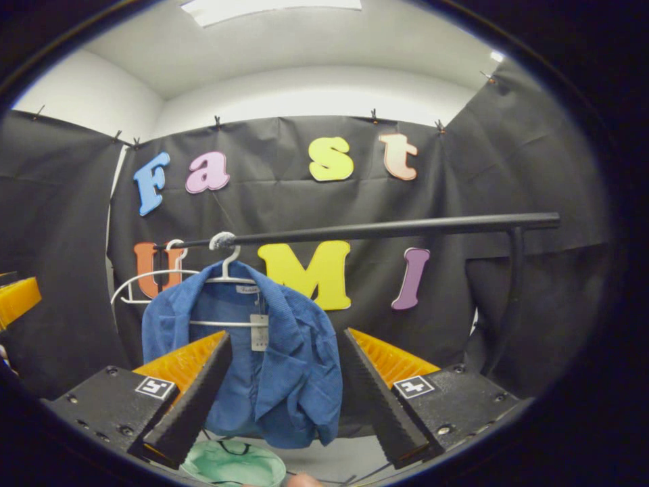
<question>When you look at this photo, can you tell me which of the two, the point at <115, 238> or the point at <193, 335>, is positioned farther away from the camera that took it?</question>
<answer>the point at <115, 238></answer>
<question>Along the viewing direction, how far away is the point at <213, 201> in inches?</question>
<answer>30.4 inches</answer>
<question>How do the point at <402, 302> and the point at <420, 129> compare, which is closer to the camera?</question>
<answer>the point at <402, 302></answer>
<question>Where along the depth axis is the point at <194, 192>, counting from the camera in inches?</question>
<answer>30.2 inches</answer>
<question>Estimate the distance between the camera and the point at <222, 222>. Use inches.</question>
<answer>30.2 inches</answer>
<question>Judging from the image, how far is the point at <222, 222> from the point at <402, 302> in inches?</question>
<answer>31.5 inches</answer>
